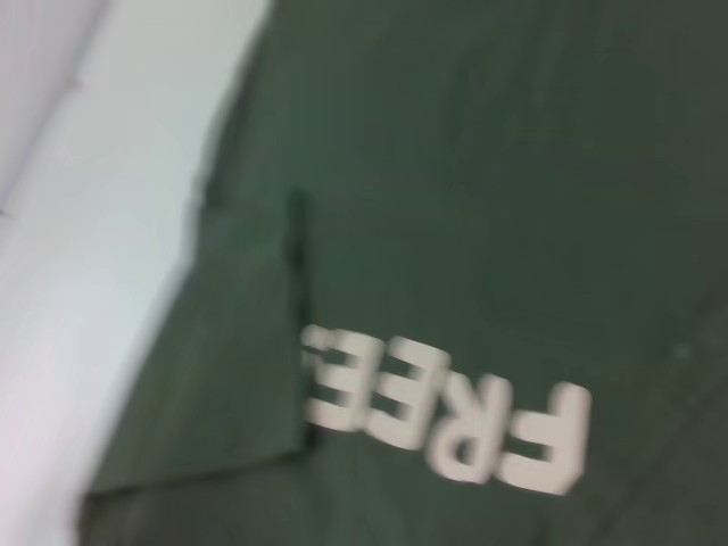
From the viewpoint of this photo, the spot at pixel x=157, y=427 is 43.4 cm away.
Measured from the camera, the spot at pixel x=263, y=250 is 44.7 cm away.
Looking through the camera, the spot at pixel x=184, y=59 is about 61.7 cm away.
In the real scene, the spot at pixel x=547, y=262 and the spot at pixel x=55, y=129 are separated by 59.8 cm, point to point.
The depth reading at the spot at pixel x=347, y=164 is 43.3 cm.
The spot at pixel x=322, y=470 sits 35.5 cm from the camera.
